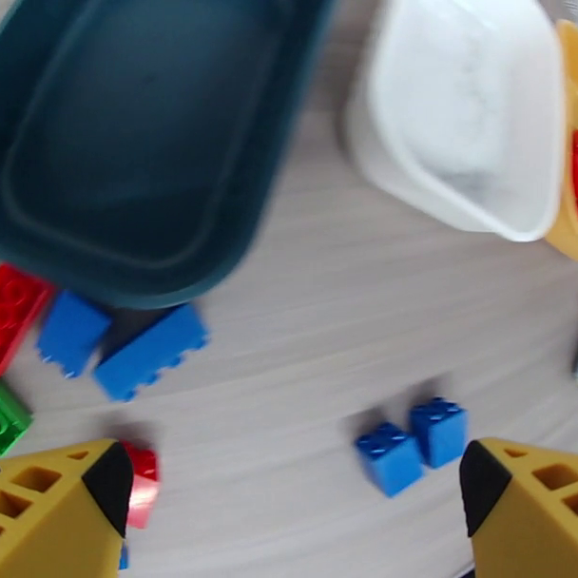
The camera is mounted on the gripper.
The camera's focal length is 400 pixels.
### Pushing the blue brick located at 388,452 rightward: does that bring it nearer the image centre?
no

### After swapping the positions of the red lego located at 13,299 and the blue brick located at 388,452 in an editor, which side of the blue brick located at 388,452 is the red lego located at 13,299 on, left or right?
right

